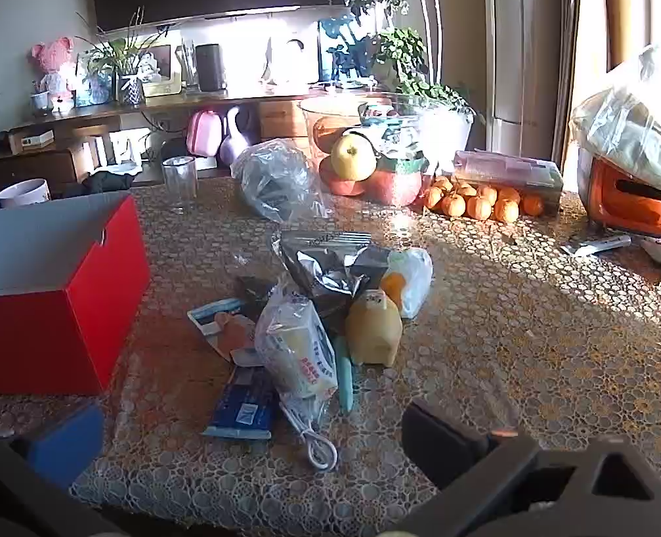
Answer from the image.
**Locate an orange appliance and estimate the distance from the camera (centimeters).**
640,204, 60.9 centimetres

**Guess how far the grey plastic bag at pixel 276,181 is from the lens. Answer in centimeters.**
around 67.3 centimetres

